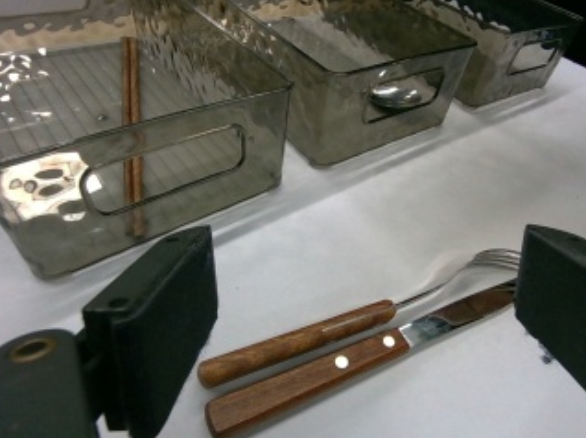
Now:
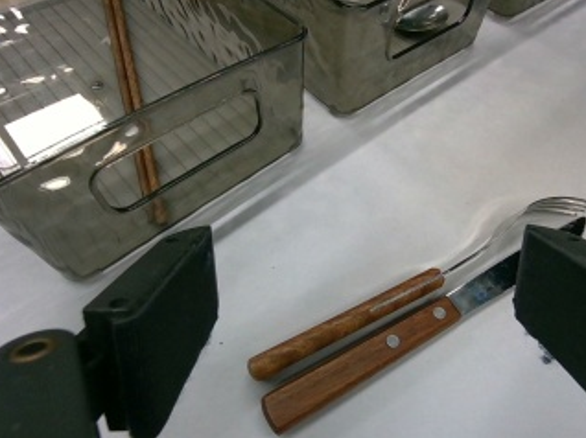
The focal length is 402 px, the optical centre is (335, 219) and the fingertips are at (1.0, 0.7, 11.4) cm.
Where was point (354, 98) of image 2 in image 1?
[332, 154]
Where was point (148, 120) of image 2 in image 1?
[143, 134]
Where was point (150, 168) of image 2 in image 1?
[136, 180]
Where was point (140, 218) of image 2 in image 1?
[119, 227]
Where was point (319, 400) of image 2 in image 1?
[263, 409]
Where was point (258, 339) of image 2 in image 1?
[214, 348]
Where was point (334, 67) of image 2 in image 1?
[316, 125]
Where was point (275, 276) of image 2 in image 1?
[238, 296]
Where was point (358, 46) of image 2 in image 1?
[337, 108]
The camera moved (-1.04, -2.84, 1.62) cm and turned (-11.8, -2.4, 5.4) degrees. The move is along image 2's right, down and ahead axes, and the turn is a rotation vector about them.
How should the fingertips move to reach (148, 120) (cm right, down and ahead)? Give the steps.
In image 1: (143, 134)
Lens distortion: small
Corrected for the turn = (143, 134) rotated by (11.8, 2.4, -5.4) degrees = (141, 64)
Parallax in y = 64 - 120 = -56 px
Pixels from centre = 64 - 219 = -155 px
Depth = (focal length * move down - pixels from centre * move ahead) / parallax = (402 * (-2.84) - (-155) * 1.62) / (-56) = (-1141.68 - (-251.1)) / (-56) = -890.58 / (-56) = 15.9 cm
Right of the camera = (x - centre x) * depth / focal length = (148 - 335) * 15.9 / 402 = -7.4 cm
Down from the camera = (y - centre y) * depth / focal length = (120 - 219) * 15.9 / 402 = -3.9 cm
From the fingertips = (right, down, depth) - fingertips = (-7.4, -3.9, 15.9) - (1.0, 0.7, 11.4) = (-8.4, -4.6, 4.5) cm
Would the fingertips close on that exact spot? no
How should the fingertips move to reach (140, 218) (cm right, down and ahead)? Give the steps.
In image 1: (119, 227)
Lens distortion: small
Corrected for the turn = (119, 227) rotated by (11.8, 2.4, -5.4) degrees = (136, 164)
Parallax in y = 164 - 218 = -54 px
Pixels from centre = 164 - 219 = -55 px
Depth = (focal length * move down - pixels from centre * move ahead) / parallax = (402 * (-2.84) - (-55) * 1.62) / (-54) = (-1141.68 - (-89.1)) / (-54) = -1052.58 / (-54) = 19.5 cm
Right of the camera = (x - centre x) * depth / focal length = (140 - 335) * 19.5 / 402 = -9.5 cm
Down from the camera = (y - centre y) * depth / focal length = (218 - 219) * 19.5 / 402 = 0.0 cm
From the fingertips = (right, down, depth) - fingertips = (-9.5, 0.0, 19.5) - (1.0, 0.7, 11.4) = (-10.5, -0.7, 8.1) cm
Would the fingertips close on that exact spot? no
